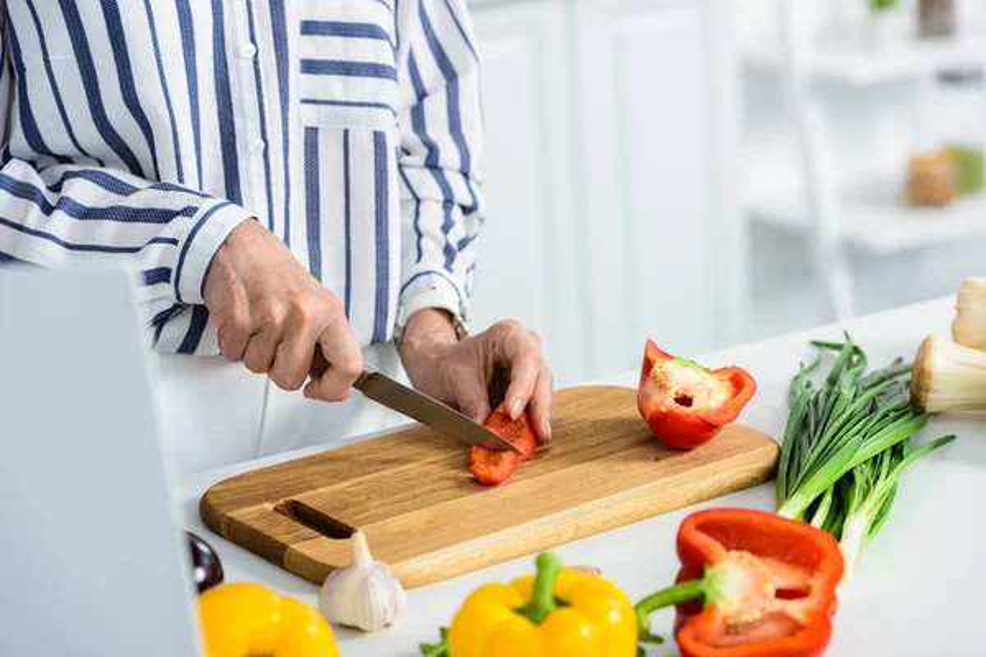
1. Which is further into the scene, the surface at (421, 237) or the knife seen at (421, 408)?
The surface at (421, 237)
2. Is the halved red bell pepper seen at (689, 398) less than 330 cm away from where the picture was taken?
Yes
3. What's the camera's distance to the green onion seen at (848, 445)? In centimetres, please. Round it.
151 cm
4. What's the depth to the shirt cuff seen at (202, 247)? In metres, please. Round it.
1.64 m
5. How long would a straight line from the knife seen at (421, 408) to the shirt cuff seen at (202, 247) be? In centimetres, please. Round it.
20 cm
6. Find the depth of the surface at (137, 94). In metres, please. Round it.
1.73 m
